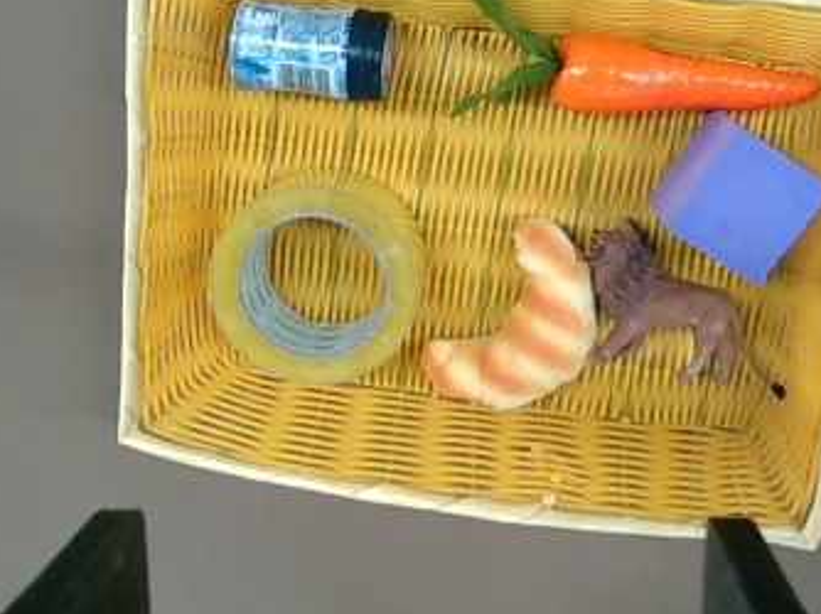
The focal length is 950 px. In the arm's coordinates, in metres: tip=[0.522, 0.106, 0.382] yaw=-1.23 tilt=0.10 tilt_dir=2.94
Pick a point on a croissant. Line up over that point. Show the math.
Croissant: pixel (510, 367)
Going straight down, the gripper lands at: (504, 166)
Error right in the image ≈ 0.004 m
Error up in the image ≈ -0.106 m
Image right, in the arm's axes = (cos(yaw), sin(yaw)) = (cos(-1.23), sin(-1.23)) = (0.334, -0.942)
Image up, in the arm's axes = (-sin(yaw), cos(yaw)) = (0.942, 0.334)
Move = error right * image right + error up * image up = 0.004 * (0.334, -0.942) + (-0.106) * (0.942, 0.334) = (-0.099, -0.039) m
New position = tip + move = (0.522, 0.106) + (-0.099, -0.039) = (0.423, 0.067) m
Distance to move = sqrt((-0.099)^2 + (-0.039)^2) = 0.106 m
Lined up to begin with (within 0.02 m)? 0.106 >= 0.02, so no
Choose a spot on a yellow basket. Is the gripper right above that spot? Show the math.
Yellow basket: pixel (630, 448)
Going straight down, the gripper lands at: (504, 166)
Error right in the image ≈ 0.072 m
Error up in the image ≈ -0.161 m
Image right, in the arm's axes = (cos(yaw), sin(yaw)) = (cos(-1.23), sin(-1.23)) = (0.334, -0.942)
Image up, in the arm's axes = (-sin(yaw), cos(yaw)) = (0.942, 0.334)
Move = error right * image right + error up * image up = 0.072 * (0.334, -0.942) + (-0.161) * (0.942, 0.334) = (-0.128, -0.122) m
New position = tip + move = (0.522, 0.106) + (-0.128, -0.122) = (0.394, -0.016) m
Distance to move = sqrt((-0.128)^2 + (-0.122)^2) = 0.177 m
Lined up (within 0.02 m)? 0.177 >= 0.02, so no
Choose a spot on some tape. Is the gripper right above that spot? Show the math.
Tape: pixel (291, 347)
Going straight down, the gripper lands at: (504, 166)
Error right in the image ≈ -0.114 m
Error up in the image ≈ -0.091 m
Image right, in the arm's axes = (cos(yaw), sin(yaw)) = (cos(-1.23), sin(-1.23)) = (0.334, -0.942)
Image up, in the arm's axes = (-sin(yaw), cos(yaw)) = (0.942, 0.334)
Move = error right * image right + error up * image up = -0.114 * (0.334, -0.942) + (-0.091) * (0.942, 0.334) = (-0.124, 0.077) m
New position = tip + move = (0.522, 0.106) + (-0.124, 0.077) = (0.398, 0.183) m
Distance to move = sqrt((-0.124)^2 + 0.077^2) = 0.146 m
Lined up (within 0.02 m)? 0.146 >= 0.02, so no
